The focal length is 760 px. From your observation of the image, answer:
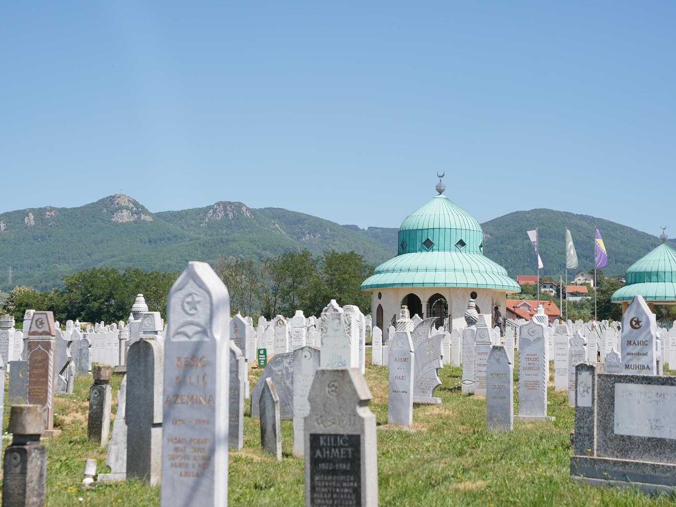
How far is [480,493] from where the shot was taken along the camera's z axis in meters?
8.34

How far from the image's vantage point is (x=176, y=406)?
6.98 metres

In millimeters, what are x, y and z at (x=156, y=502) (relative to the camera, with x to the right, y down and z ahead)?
(-1898, 2604, 8010)

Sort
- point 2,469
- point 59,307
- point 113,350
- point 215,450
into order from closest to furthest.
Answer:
1. point 215,450
2. point 2,469
3. point 113,350
4. point 59,307

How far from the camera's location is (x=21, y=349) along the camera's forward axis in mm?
25764

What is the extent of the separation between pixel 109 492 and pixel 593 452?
5516 mm

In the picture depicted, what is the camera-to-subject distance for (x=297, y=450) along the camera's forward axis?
1147 cm

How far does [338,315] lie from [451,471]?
3.81 m

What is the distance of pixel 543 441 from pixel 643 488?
11.3ft

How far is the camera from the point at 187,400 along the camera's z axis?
6955 millimetres

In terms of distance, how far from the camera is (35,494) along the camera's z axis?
7.53m

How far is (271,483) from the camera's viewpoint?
920cm

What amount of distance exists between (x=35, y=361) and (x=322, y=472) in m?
8.35

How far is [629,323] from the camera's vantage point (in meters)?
11.0

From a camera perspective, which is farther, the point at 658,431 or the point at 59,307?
the point at 59,307

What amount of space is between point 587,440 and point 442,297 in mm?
38295

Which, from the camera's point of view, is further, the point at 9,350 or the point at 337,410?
the point at 9,350

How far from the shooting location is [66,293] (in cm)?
6056

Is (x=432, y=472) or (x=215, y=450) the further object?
(x=432, y=472)

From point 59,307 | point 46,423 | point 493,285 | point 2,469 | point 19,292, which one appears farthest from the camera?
point 19,292

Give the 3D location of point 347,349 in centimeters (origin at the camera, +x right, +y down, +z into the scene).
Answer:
(16, 156, 1233)

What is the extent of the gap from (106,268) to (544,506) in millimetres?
59012

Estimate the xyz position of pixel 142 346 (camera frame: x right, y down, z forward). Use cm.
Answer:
(-231, 109, 904)
